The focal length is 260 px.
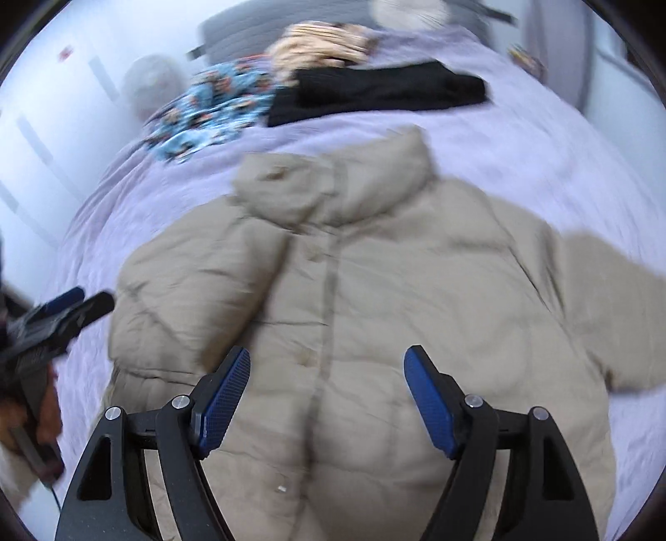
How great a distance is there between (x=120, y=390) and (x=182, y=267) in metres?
0.166

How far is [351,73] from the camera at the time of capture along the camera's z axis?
17.94 inches

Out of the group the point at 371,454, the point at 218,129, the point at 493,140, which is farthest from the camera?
the point at 218,129

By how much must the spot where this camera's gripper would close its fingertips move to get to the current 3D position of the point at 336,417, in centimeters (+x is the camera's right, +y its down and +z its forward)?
(0.6, 5.3, 2.6)

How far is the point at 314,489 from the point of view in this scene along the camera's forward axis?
0.419 feet

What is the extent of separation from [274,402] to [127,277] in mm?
261

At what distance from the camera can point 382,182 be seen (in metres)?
0.224

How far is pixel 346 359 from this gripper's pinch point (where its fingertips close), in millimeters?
54

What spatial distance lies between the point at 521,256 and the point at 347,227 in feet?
0.541

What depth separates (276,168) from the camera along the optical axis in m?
0.255

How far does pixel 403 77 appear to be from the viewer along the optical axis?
0.424 meters

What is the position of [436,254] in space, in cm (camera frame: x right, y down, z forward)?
(9.2, -2.5, 19.9)

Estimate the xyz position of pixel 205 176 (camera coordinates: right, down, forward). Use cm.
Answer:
(-22.6, -20.2, 40.8)

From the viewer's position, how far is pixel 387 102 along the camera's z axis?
396 millimetres

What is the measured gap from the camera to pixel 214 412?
7.1 cm

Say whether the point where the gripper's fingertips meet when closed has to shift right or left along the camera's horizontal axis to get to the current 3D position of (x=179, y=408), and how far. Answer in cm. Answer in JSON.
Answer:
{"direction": "left", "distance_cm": 4.9}

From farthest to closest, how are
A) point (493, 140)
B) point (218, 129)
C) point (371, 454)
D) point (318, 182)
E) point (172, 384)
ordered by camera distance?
1. point (218, 129)
2. point (493, 140)
3. point (318, 182)
4. point (172, 384)
5. point (371, 454)

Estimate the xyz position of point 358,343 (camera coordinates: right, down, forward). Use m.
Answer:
(0.023, 0.043, 0.183)

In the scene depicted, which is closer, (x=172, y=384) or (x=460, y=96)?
(x=172, y=384)

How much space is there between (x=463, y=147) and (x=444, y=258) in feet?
0.730

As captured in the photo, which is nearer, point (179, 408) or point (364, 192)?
point (179, 408)

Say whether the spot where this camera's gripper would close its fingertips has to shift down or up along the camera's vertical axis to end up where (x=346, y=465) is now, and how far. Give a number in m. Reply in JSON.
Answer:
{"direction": "down", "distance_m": 0.082}

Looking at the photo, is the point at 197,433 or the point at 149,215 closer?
the point at 197,433

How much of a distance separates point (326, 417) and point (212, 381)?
0.101 m

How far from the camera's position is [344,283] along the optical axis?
0.707 feet

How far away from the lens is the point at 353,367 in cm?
17.4

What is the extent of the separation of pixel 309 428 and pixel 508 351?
14.7 cm
